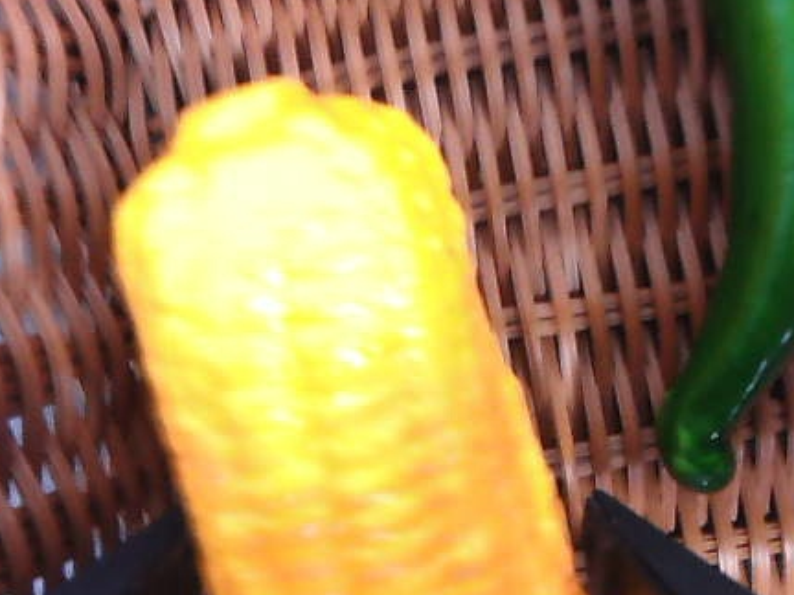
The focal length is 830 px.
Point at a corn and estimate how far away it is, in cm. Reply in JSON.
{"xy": [348, 483], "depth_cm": 9.4}
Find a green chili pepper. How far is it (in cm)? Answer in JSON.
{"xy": [782, 171], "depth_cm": 12.0}
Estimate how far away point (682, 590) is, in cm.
9.0
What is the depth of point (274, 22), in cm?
13.8
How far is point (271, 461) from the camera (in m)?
0.095
